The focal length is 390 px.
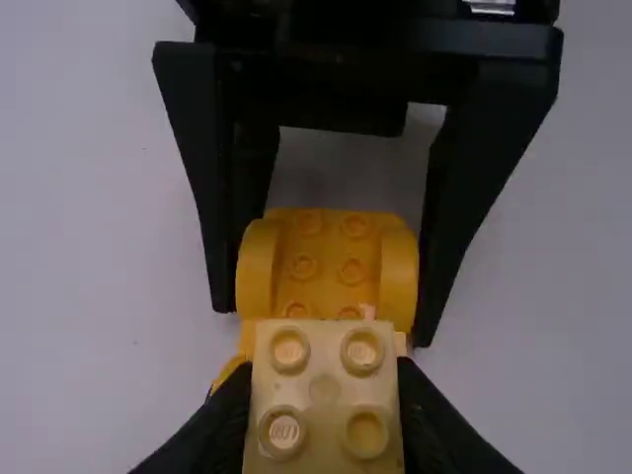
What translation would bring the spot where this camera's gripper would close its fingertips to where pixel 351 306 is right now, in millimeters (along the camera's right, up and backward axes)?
(8, 14, -22)

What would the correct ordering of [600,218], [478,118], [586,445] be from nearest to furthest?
[478,118]
[586,445]
[600,218]

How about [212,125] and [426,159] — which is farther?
[426,159]

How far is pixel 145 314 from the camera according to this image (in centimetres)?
14.4

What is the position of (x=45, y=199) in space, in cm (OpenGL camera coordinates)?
(-12.3, 1.8, -16.9)

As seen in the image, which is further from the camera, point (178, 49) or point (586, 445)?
point (586, 445)

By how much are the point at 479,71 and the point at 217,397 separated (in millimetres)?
93

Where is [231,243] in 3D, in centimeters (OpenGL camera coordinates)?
(-3.0, -0.1, -12.3)

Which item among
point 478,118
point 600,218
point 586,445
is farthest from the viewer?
point 600,218

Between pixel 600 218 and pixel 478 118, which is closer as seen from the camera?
pixel 478 118

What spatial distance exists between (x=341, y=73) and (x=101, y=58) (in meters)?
0.17

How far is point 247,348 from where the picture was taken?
10.8cm

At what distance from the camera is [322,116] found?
0.14 m

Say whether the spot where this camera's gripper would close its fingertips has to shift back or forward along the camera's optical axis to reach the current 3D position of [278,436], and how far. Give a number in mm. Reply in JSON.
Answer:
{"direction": "back", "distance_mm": 17}

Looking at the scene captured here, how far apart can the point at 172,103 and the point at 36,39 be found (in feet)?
0.60

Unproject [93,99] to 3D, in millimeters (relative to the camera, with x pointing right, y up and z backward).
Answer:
(-118, 72, -195)

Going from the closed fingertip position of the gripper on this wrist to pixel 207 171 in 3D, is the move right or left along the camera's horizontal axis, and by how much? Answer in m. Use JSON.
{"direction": "left", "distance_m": 0.034}

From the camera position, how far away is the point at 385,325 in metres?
0.09

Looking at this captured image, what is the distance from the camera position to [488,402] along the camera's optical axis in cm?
12.7

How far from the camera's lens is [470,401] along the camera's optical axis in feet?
0.42

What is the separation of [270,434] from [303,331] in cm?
2.2

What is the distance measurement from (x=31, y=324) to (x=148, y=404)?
5.8 cm

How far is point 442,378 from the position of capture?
0.13 metres

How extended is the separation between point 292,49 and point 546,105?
64 millimetres

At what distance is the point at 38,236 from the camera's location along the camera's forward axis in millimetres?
160

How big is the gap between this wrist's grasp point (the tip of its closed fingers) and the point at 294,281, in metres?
0.04

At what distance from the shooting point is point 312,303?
0.12m
